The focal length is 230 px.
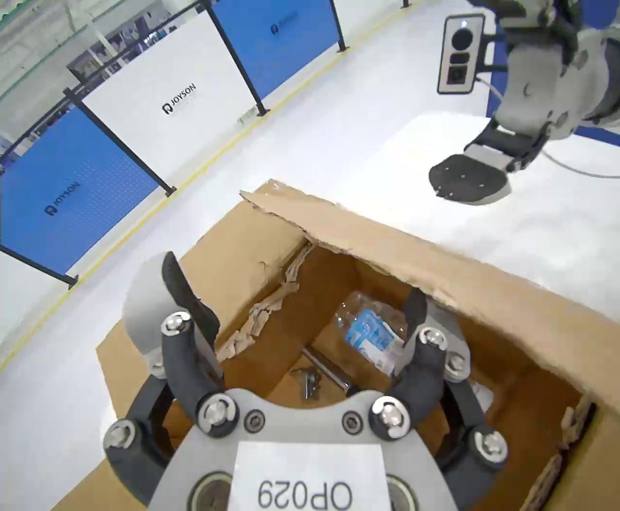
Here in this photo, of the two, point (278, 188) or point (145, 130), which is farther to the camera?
point (145, 130)

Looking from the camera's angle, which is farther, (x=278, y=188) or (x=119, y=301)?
(x=119, y=301)

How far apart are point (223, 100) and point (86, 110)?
49.22 inches

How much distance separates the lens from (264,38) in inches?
93.23

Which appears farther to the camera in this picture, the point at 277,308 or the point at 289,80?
the point at 289,80

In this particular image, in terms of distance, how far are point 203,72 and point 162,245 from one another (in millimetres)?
1775

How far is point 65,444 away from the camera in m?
1.215

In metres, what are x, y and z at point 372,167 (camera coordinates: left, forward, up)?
(-0.161, 0.517, 0.211)

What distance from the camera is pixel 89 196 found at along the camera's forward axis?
2.125 meters

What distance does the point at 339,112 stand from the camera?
6.866ft

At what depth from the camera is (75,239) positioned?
220.3 centimetres

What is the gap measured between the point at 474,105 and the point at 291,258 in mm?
2041

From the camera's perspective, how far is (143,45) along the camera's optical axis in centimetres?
187.2

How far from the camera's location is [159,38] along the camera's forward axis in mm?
1906

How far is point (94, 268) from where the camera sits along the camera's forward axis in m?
2.281

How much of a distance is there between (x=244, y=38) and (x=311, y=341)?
3.153m

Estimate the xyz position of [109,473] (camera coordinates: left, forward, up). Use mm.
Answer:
(168, 182, -187)

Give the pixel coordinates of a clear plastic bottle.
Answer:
(370, 331)
